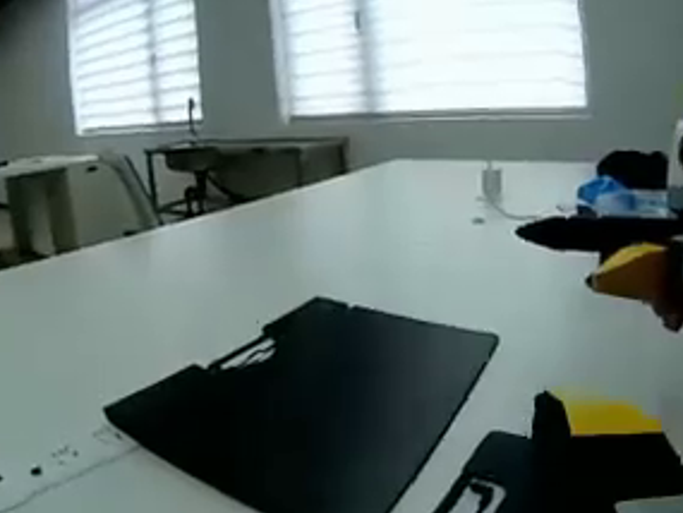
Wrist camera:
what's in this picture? a long white table in a room with bright windows, with a flat black clipboard-like object lying on it and black and yellow gripper parts at the right edge.
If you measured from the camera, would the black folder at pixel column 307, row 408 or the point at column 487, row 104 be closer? In the comparison between the black folder at pixel column 307, row 408 and the point at column 487, row 104, the closer to the camera is the black folder at pixel column 307, row 408.
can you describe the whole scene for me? it's an indoor room with pale walls and two bright windows covered by striped blinds. a big white table fills most of the view, with a flat black object in front and some blue and dark items at the far right. another desk and a chair stand in the background on the left.
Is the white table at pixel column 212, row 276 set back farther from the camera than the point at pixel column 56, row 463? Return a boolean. true
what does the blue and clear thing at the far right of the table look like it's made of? it looks like thin plastic.
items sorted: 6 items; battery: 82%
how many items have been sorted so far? 6 items have been sorted.
